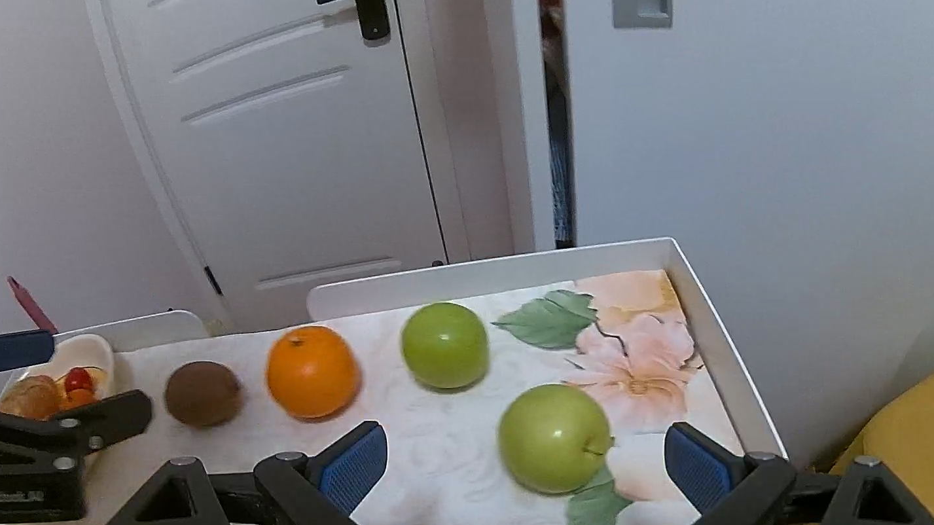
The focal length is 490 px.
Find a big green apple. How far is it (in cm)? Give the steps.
Position in the image: (554, 434)
Opposite edges: (514, 477), (592, 399)
Apparent size = √((592 - 514)² + (477 - 399)²) = 110 px
True size ≈ 5.3 cm
Depth = focal length × true size / apparent size = 490 × 5.3 / 110 = 23.6 cm
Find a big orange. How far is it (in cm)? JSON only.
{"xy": [310, 372], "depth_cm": 26.6}
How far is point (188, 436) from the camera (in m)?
0.279
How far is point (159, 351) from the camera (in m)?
0.340
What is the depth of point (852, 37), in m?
0.293
